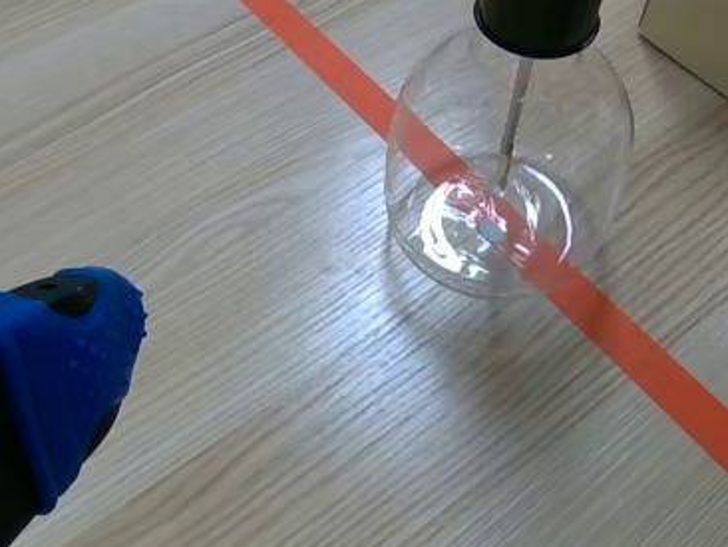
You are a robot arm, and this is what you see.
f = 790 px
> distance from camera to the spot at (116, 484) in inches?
11.4
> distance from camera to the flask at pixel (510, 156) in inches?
10.5
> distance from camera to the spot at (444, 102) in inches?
10.7
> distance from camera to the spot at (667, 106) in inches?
15.0
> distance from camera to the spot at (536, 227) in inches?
11.3
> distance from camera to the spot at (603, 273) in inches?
13.1
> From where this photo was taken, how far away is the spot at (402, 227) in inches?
13.0
